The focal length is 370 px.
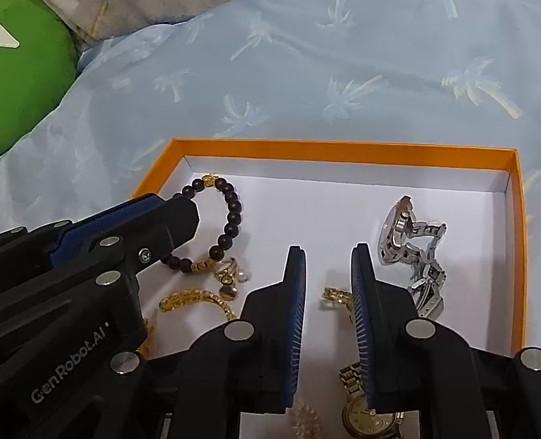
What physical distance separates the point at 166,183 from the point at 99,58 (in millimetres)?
333

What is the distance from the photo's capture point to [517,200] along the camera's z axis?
13.6 cm

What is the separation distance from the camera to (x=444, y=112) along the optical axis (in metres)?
0.203

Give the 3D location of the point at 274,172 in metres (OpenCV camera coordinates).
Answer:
(0.002, -0.028, 0.222)

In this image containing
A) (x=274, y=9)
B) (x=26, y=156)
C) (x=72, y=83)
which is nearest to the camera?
(x=274, y=9)

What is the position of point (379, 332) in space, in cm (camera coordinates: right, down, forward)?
(2.3, 2.6, 7.9)

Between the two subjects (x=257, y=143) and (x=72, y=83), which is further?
(x=72, y=83)

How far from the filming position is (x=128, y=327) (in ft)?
0.290

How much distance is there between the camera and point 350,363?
0.488 ft

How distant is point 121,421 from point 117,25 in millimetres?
530

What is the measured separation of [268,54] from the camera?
0.959 feet

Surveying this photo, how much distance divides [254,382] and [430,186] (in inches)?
5.81

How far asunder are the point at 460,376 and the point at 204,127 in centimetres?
25.9

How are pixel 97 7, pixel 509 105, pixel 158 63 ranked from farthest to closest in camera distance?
pixel 97 7
pixel 158 63
pixel 509 105

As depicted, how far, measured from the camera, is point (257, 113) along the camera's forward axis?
268mm

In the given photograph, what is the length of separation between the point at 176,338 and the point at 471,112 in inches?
8.29

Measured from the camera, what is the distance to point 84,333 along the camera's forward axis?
0.074 metres

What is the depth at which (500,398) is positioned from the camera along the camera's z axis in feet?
0.199

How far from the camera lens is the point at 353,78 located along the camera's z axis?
24.3 centimetres

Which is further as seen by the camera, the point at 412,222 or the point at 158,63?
the point at 158,63

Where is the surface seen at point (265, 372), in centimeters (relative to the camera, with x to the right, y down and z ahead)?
(-0.2, 3.3, 7.5)

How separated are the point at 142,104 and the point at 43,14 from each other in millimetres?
334

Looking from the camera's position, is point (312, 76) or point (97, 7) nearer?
point (312, 76)
